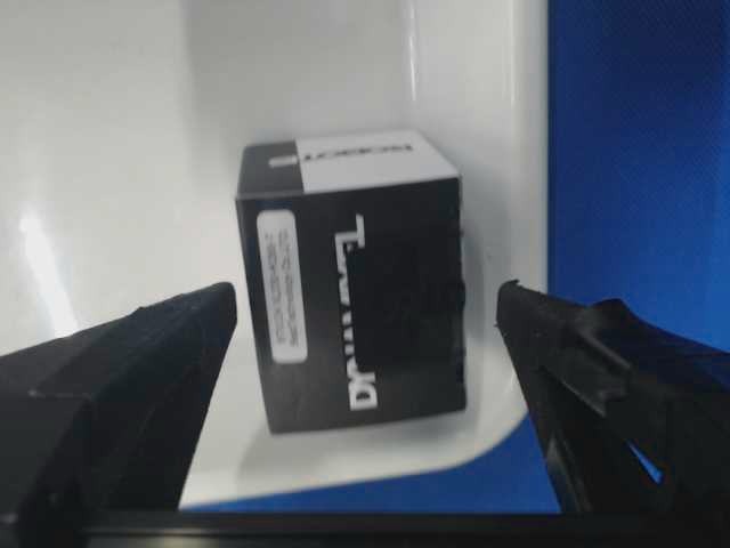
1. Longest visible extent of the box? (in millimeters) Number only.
69
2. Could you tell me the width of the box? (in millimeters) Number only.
43
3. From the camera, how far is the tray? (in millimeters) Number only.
198
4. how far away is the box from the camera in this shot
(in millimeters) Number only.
147
